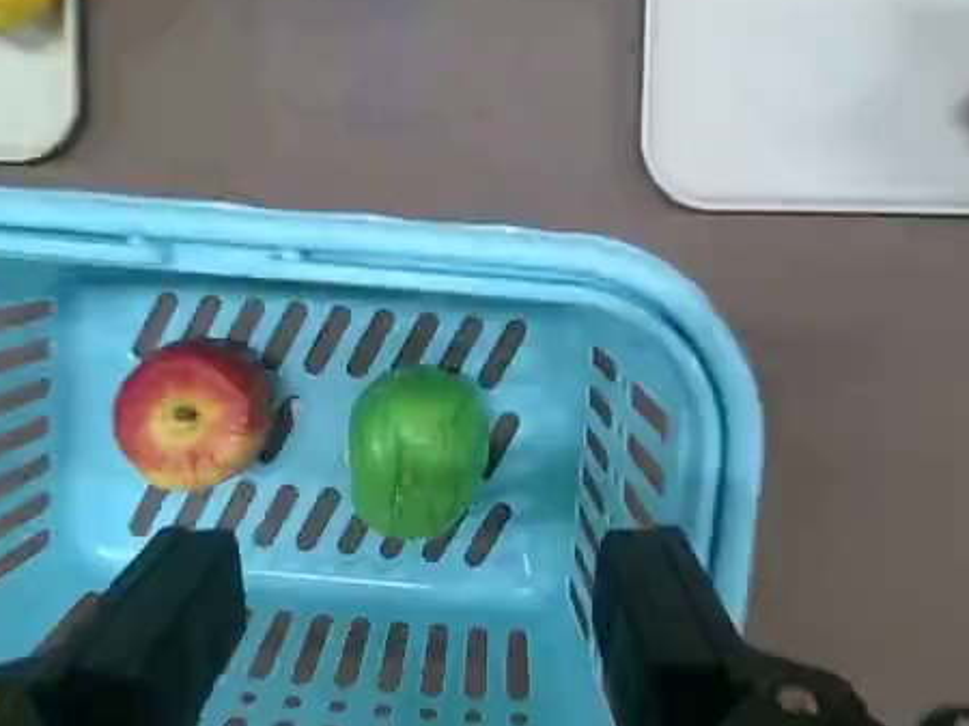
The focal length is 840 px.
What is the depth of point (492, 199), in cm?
40.5
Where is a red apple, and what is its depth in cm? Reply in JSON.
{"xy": [192, 410], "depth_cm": 36.6}
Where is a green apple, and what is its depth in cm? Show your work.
Position in the image: (416, 449)
Endpoints: (418, 367), (418, 541)
Span in pixels = 541 - 367 = 174 px
Real span: about 7.4 cm
Distance = focal length * real span / span in pixels = 840 * 7.4 / 174 = 35.7 cm
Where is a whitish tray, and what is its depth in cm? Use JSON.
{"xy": [817, 42], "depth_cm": 39.2}
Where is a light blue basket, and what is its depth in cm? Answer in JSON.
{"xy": [711, 406], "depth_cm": 23.7}
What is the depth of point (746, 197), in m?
0.40
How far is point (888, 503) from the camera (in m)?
0.42
